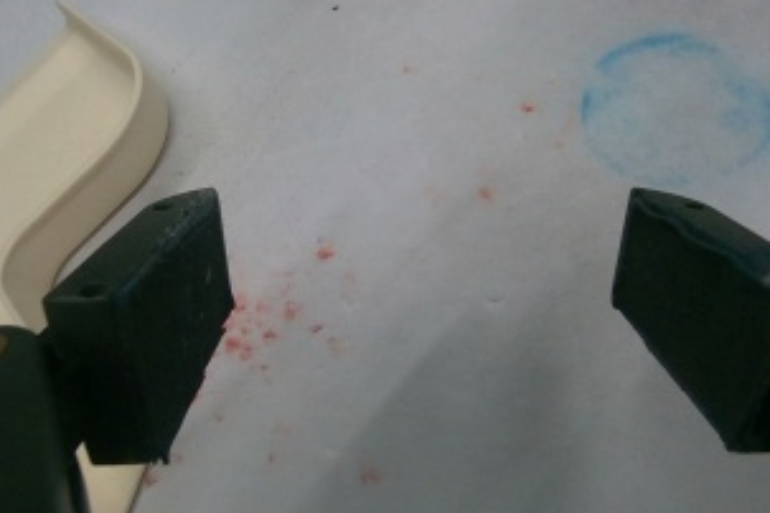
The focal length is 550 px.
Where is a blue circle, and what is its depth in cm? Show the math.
Position in the image: (679, 110)
Opposite edges: (602, 56), (736, 166)
Span in the image = √((736 − 602)² + (166 − 56)²) = 173 px
Real span ≈ 4.7 cm
Depth = focal length × real span ÷ span in the image = 550 × 4.7 ÷ 173 = 14.9 cm
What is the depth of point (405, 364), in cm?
13.1
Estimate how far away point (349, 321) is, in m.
0.140
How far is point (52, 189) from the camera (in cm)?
19.0
